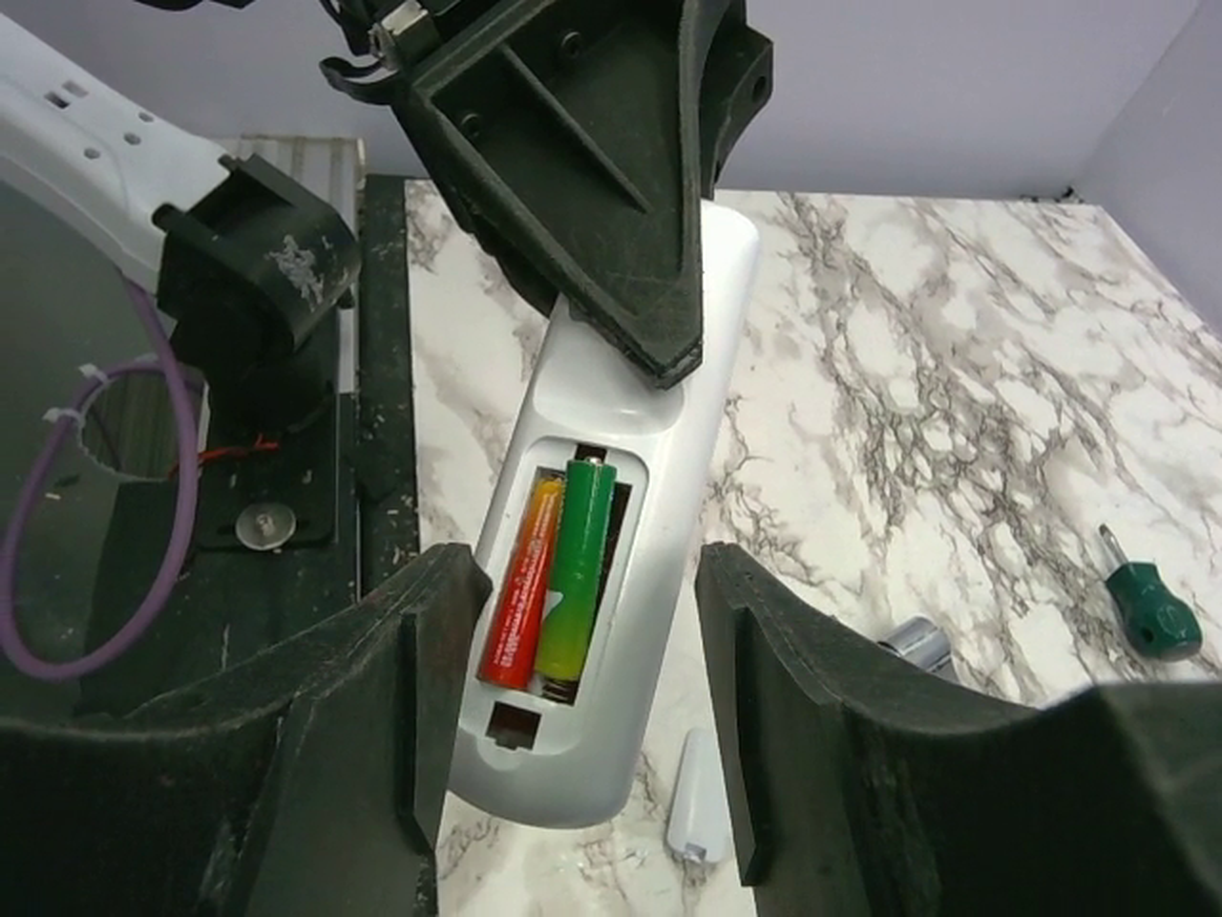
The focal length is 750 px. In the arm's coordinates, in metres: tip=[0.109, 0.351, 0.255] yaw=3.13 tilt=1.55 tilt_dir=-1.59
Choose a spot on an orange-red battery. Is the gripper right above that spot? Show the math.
Orange-red battery: pixel (506, 667)
Spot straight below the gripper: (585, 561)
Offset right in the picture ~ -0.014 m
Offset up in the picture ~ -0.018 m
Picture right, in the arm's axes = (cos(yaw), sin(yaw)) = (cos(3.13), sin(3.13)) = (-1.000, 0.012)
Picture up, in the arm's axes = (-sin(yaw), cos(yaw)) = (-0.012, -1.000)
Move = offset right * picture right + offset up * picture up = -0.014 * (-1.000, 0.012) + (-0.018) * (-0.012, -1.000) = (0.014, 0.018) m
Goal = tip + move = (0.109, 0.351) + (0.014, 0.018) = (0.123, 0.369) m
Distance to move = sqrt(0.014**2 + 0.018**2) = 0.023 m
Lined up (within 0.02 m)? 0.023 >= 0.02, so no
